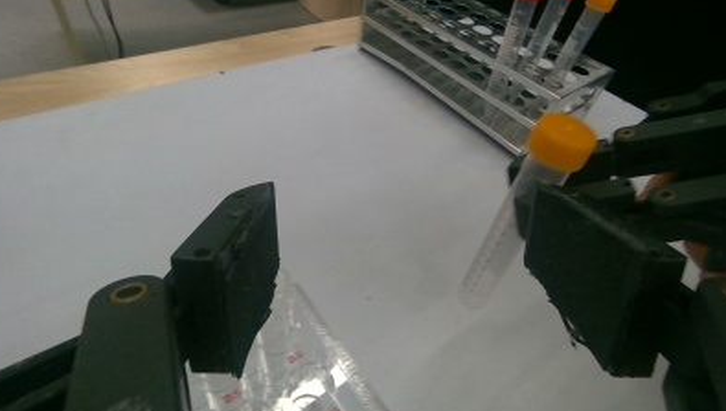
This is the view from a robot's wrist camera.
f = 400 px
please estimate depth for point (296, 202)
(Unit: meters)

0.297 metres, roughly.

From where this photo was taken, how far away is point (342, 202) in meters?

Around 0.303 metres.

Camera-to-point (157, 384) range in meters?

Estimated at 0.049 metres.

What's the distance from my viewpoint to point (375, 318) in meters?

Looks like 0.242 metres.

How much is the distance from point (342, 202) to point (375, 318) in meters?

Around 0.096 metres.

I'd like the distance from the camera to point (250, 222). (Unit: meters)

It's 0.083 metres away.

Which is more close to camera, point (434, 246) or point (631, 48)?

That would be point (434, 246).

